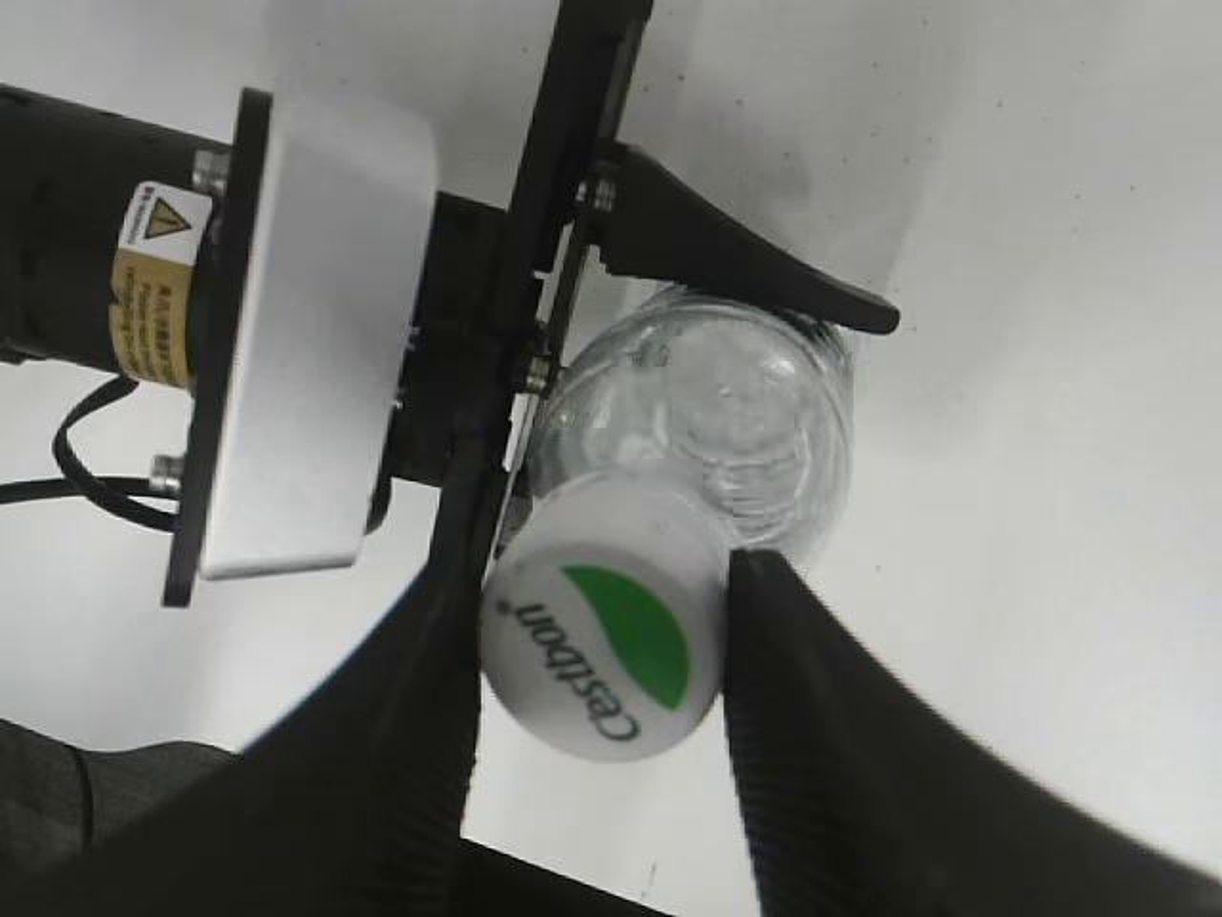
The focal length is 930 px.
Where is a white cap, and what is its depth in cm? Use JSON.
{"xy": [602, 648], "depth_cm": 11.5}
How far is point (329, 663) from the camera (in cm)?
34.7
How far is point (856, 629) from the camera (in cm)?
29.4
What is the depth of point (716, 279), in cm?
20.1
